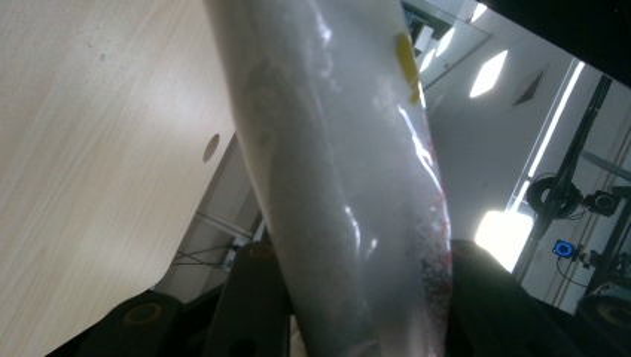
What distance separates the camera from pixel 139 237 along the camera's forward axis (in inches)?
16.58

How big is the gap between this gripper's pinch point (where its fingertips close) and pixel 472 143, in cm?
356.4

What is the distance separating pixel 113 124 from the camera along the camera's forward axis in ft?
0.832

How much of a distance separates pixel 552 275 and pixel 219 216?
287.2cm

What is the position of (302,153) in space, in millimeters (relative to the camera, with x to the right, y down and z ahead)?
(-2, -5, 62)

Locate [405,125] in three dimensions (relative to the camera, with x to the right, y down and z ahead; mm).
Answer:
(18, -11, 66)

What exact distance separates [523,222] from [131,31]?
10.245 feet

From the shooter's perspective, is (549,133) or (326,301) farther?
(549,133)

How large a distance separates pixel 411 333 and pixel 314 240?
28mm

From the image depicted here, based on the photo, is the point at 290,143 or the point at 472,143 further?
the point at 472,143

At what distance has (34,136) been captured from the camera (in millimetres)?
189

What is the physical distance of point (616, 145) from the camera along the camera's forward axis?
2.636 metres

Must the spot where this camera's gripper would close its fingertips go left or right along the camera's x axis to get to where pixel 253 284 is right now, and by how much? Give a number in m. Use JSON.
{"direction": "left", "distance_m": 0.021}

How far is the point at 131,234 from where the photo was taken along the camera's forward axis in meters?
0.392

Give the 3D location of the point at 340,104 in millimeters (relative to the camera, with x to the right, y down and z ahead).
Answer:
(5, -14, 62)

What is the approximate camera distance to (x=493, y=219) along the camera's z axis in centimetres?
289.4

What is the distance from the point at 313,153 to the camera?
0.204 feet

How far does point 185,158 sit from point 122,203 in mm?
123

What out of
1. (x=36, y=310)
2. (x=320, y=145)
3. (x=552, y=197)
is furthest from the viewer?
(x=552, y=197)

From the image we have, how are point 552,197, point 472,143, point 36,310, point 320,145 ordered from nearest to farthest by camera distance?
1. point 320,145
2. point 36,310
3. point 552,197
4. point 472,143

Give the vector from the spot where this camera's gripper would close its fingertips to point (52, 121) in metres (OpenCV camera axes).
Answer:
(-0.169, -0.042, 0.083)

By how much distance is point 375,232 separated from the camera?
65 millimetres

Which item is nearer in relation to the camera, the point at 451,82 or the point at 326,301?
the point at 326,301

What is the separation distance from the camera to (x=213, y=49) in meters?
0.362

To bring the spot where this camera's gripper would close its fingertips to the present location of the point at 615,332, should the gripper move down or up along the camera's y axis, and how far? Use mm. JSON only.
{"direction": "down", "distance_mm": 20}

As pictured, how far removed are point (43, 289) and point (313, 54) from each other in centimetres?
33.7

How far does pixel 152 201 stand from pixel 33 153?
21.7 cm
